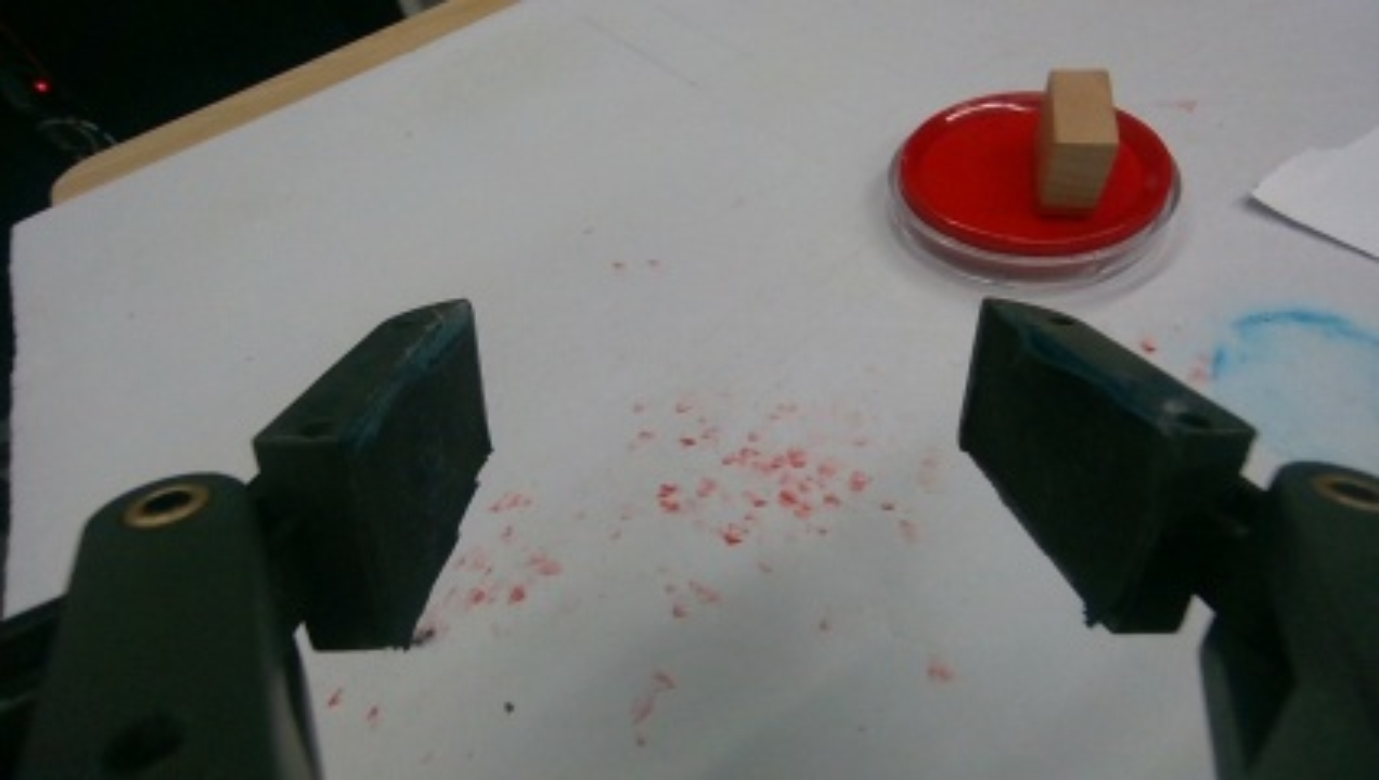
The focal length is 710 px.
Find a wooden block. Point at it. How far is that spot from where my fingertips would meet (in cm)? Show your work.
Where the fingertips would meet: at (721, 360), depth: about 10.8 cm
Wooden block: at (1078, 138), depth: about 17.7 cm
Forward = object depth - fingertip depth = 17.7 - 10.8 = 6.9 cm
Right of the fingertips: about 9.3 cm
Down from the fingertips: about -5.9 cm
Straight-line distance = sqrt(forward^2 + right^2 + down^2) = sqrt(6.9^2 + 9.3^2 + (-5.9)^2) = 13.0 cm
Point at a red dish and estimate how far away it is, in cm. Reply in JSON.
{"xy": [977, 173], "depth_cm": 21.3}
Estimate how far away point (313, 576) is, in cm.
7.5
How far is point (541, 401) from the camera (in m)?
0.204
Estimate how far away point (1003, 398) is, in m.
0.099
